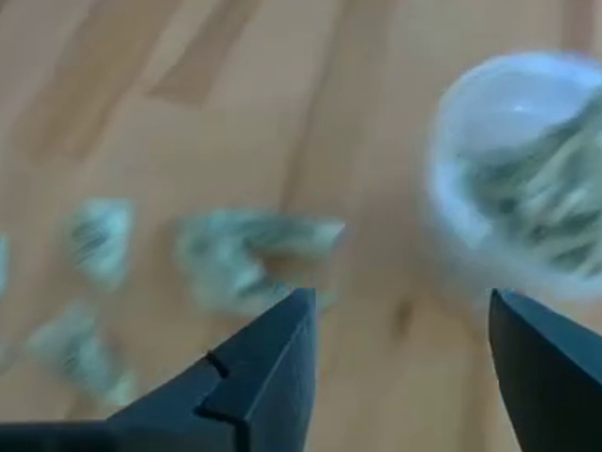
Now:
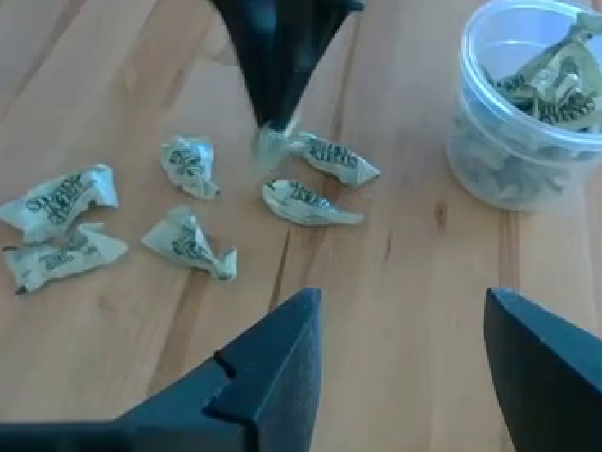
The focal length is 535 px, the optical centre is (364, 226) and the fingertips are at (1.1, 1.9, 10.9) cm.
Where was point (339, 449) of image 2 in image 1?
out of view
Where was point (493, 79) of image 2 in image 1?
[475, 166]
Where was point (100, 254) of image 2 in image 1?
out of view
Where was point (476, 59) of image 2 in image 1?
[455, 142]
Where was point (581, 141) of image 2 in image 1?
[578, 286]
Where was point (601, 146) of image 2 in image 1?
out of view
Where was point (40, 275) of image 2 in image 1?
out of view
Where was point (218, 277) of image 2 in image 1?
[109, 401]
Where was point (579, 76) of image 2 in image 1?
[585, 190]
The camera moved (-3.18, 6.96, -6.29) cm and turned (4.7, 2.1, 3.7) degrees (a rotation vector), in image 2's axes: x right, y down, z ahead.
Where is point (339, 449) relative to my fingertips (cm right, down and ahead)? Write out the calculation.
Same point in image 1: out of view, so can't triangulate
Depth ≈ 23.6 cm
Right of the camera = (x − centre x) × depth ÷ focal length = (339 − 364) × 23.6 ÷ 535 = -1.1 cm
Down from the camera = (y − centre y) × depth ÷ focal length = (449 − 226) × 23.6 ÷ 535 = 9.8 cm
Offset = (right, down, depth) − fingertips = (-1.1, 9.8, 23.6) − (1.1, 1.9, 10.9) = (-2.2, 7.9, 12.7) cm
Is that point where the fingertips would close? no
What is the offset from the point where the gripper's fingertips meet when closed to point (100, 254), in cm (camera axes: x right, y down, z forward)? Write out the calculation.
Same point in image 1: out of view, so can't triangulate
Depth ≈ 25.6 cm
Right of the camera = (x − centre x) × depth ÷ focal length = (100 − 364) × 25.6 ÷ 535 = -12.6 cm
Down from the camera = (y − centre y) × depth ÷ focal length = (254 − 226) × 25.6 ÷ 535 = 1.3 cm
Offset = (right, down, depth) − fingertips = (-12.6, 1.3, 25.6) − (1.1, 1.9, 10.9) = (-13.7, -0.6, 14.7) cm
Is that point where the fingertips would close? no
